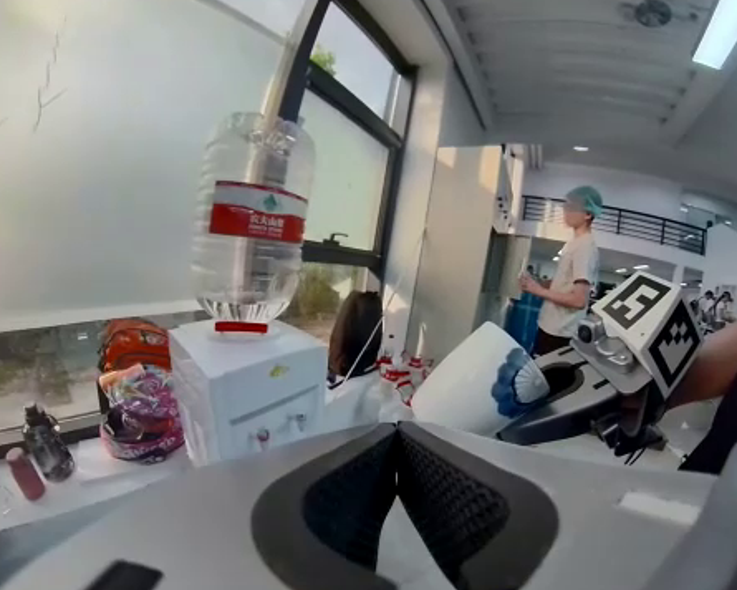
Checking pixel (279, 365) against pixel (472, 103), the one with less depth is pixel (279, 365).
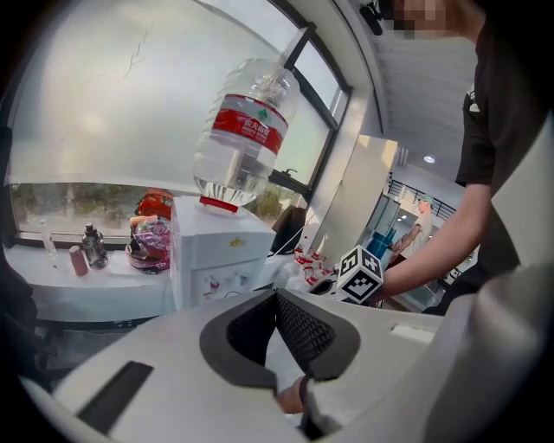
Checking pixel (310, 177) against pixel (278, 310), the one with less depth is pixel (278, 310).
